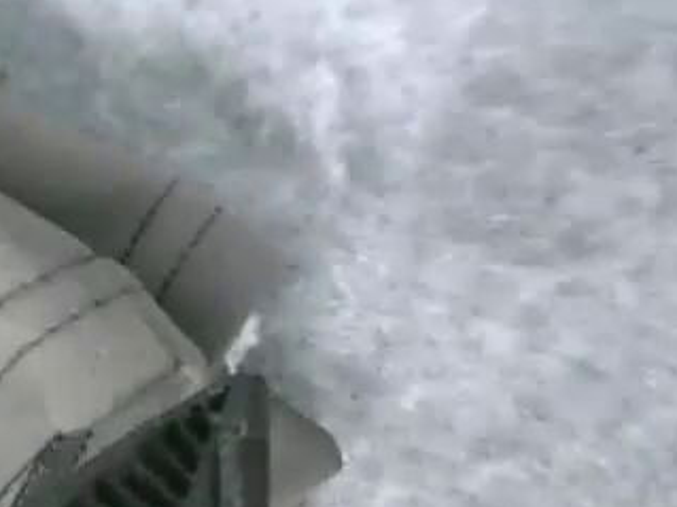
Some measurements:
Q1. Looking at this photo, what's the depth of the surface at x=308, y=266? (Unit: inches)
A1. 6.2 inches

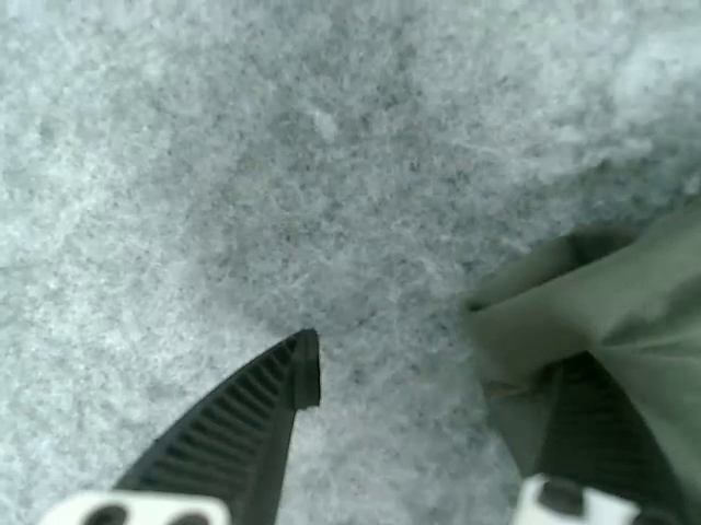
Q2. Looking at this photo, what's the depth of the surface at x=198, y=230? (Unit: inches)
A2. 4.9 inches

